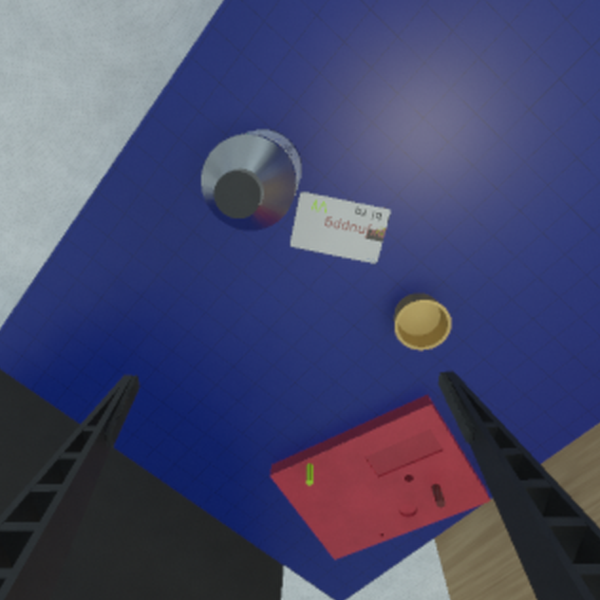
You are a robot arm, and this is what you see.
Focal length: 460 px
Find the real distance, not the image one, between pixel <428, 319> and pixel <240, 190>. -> about 10.2 in
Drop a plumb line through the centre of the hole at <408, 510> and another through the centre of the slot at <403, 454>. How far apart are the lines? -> about 3.2 in
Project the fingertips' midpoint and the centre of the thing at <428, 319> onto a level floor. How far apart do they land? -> about 6.2 in
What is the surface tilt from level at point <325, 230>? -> about 0°
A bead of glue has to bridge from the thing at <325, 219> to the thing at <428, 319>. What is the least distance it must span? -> about 1.8 in
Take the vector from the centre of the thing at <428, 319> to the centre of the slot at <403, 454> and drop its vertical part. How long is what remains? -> about 6.2 in
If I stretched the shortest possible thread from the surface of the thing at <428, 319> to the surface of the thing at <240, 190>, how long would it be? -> about 5.8 in
